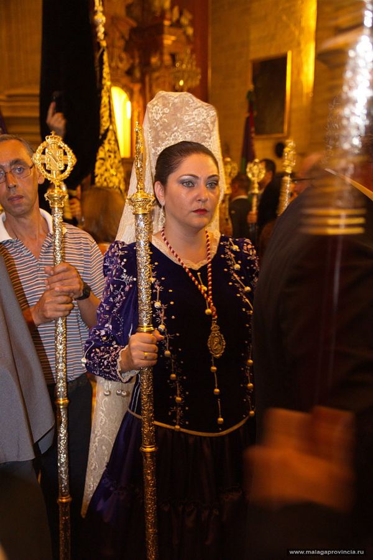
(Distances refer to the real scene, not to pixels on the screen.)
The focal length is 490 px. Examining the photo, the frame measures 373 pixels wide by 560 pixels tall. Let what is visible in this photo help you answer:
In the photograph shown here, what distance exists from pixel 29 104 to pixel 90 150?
11.7ft

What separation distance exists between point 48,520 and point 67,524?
23cm

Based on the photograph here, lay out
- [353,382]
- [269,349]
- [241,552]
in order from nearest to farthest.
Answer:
1. [353,382]
2. [269,349]
3. [241,552]

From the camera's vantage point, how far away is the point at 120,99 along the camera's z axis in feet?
28.5

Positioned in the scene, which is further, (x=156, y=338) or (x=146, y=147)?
(x=146, y=147)

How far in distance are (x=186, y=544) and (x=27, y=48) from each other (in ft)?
21.9

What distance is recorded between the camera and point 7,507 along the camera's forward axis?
4.26 feet

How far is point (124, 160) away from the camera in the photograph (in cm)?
827

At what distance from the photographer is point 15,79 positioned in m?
6.68

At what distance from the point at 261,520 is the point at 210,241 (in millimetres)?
1288

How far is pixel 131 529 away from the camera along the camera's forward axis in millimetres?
1840

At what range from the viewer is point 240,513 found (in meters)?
1.82

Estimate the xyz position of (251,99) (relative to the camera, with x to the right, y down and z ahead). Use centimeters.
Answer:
(90, -248, 675)

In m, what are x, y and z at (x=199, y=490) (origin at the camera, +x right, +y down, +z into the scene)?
(0.05, 0.78, 1.81)

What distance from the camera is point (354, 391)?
785mm

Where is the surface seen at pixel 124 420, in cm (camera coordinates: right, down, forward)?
(-26, 58, 201)

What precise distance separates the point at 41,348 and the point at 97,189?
1.42 meters

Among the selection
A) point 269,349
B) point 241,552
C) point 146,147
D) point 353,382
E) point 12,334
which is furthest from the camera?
point 146,147

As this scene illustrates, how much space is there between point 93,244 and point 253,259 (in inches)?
30.9

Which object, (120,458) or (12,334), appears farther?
(120,458)

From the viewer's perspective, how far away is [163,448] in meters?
1.85

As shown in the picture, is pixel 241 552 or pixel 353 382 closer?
pixel 353 382

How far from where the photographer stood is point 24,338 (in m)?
1.50
